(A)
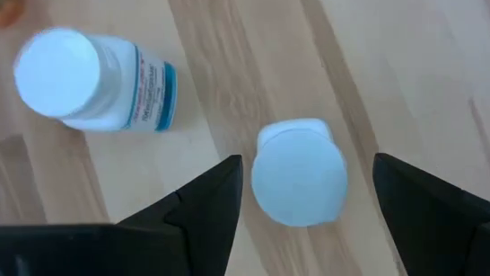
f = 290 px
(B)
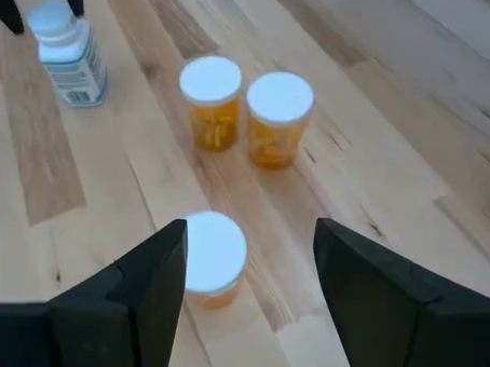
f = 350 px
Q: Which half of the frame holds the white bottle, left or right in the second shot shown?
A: left
